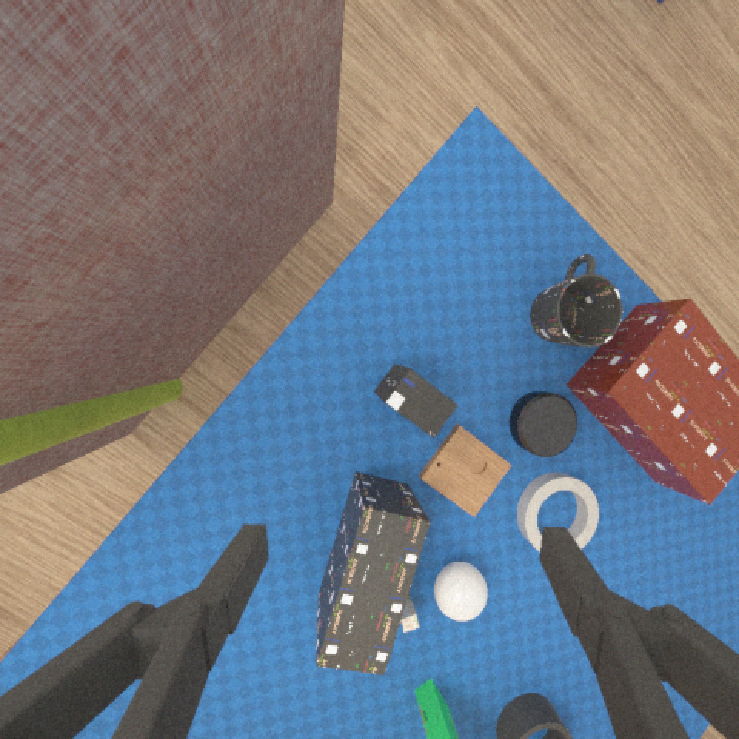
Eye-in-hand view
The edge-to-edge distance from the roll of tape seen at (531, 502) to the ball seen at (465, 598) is 8 cm.
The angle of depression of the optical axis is 83 deg.
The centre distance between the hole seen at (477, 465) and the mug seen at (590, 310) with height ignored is 23 cm.
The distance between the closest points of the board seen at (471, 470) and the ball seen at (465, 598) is 6 cm.
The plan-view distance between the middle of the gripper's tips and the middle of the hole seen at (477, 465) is 19 cm.
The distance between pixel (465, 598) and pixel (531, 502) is 15 cm.
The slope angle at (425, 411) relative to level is 0 deg.
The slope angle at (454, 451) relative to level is 1 deg.
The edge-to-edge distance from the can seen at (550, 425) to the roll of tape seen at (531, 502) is 3 cm.
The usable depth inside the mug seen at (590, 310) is 7 cm.
